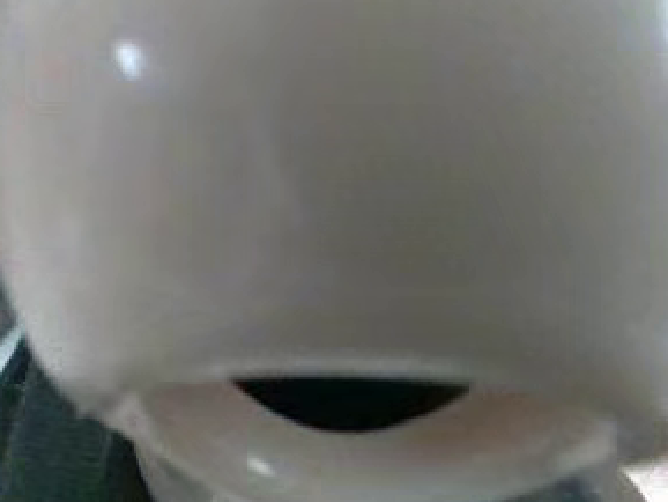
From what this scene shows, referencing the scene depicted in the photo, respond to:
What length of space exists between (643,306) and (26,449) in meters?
0.043

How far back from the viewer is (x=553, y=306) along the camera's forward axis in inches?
2.51

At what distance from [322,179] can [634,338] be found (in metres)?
0.024

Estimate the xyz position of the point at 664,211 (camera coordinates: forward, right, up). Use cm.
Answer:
(6.3, 2.1, 0.3)

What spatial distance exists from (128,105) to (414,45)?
0.018 metres

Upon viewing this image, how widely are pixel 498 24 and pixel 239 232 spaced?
20mm

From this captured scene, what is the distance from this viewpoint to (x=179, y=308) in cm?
6.2

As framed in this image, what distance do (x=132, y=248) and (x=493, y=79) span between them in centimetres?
2.5

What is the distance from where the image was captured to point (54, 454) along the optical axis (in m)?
0.064

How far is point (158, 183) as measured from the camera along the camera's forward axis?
0.060m

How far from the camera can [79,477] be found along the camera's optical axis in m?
0.063

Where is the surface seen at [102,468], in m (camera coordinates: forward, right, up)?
(0.064, -0.016, -0.015)

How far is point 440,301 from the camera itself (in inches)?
2.49

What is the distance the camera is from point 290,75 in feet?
0.187

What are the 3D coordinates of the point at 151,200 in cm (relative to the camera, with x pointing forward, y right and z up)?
(6.0, -1.2, 0.3)

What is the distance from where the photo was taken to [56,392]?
0.067 meters

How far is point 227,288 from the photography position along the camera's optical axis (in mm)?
62
